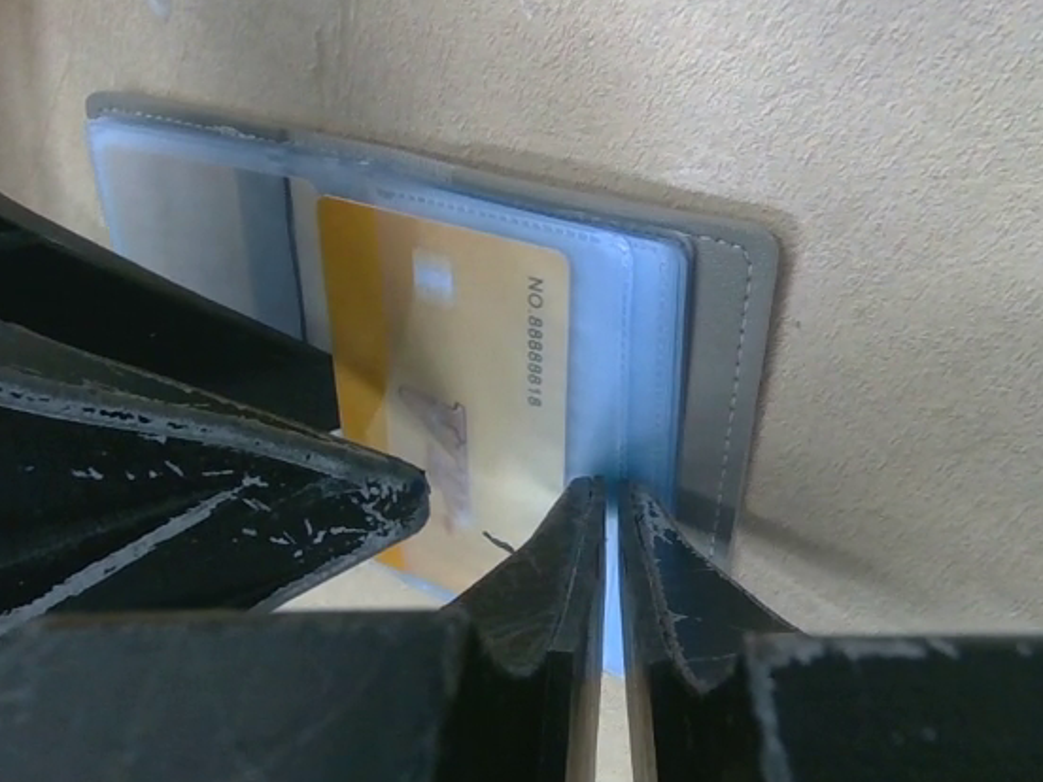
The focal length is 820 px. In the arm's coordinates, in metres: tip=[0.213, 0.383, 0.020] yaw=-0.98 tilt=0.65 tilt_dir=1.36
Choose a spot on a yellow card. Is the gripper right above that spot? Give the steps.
Yellow card: pixel (444, 291)
Where the gripper would land: (639, 478)
Gap right in the image ≈ -0.034 m
Gap up in the image ≈ 0.035 m
Image right, in the arm's axes = (cos(yaw), sin(yaw)) = (cos(-0.98), sin(-0.98)) = (0.557, -0.830)
Image up, in the arm's axes = (-sin(yaw), cos(yaw)) = (0.830, 0.557)
Move = gap right * image right + gap up * image up = -0.034 * (0.557, -0.830) + 0.035 * (0.830, 0.557) = (0.010, 0.048) m
New position = tip + move = (0.213, 0.383) + (0.010, 0.048) = (0.223, 0.431) m
Distance to move = sqrt(0.010^2 + 0.048^2) = 0.049 m
Lined up (within 0.02 m)? 0.049 >= 0.02, so no
